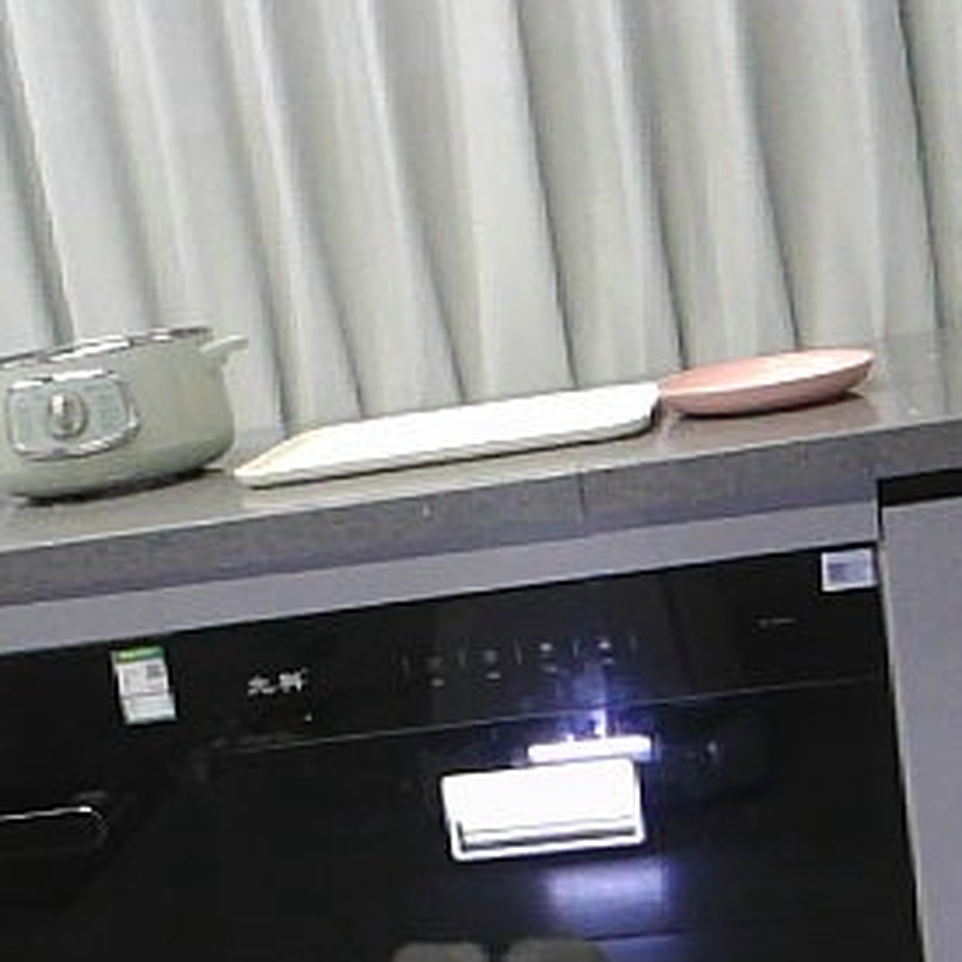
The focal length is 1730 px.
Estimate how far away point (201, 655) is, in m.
1.43
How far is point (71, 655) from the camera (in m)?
1.44
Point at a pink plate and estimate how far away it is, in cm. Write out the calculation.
Location: (816, 376)
Opposite edges: (659, 398), (870, 368)
Span in the image = sqrt((870 - 659)^2 + (398 - 368)^2) = 213 px
True span: about 18.1 cm
Depth = focal length * true span / span in the image = 1730 * 18.1 / 213 = 147.0 cm
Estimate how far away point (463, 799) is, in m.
1.44
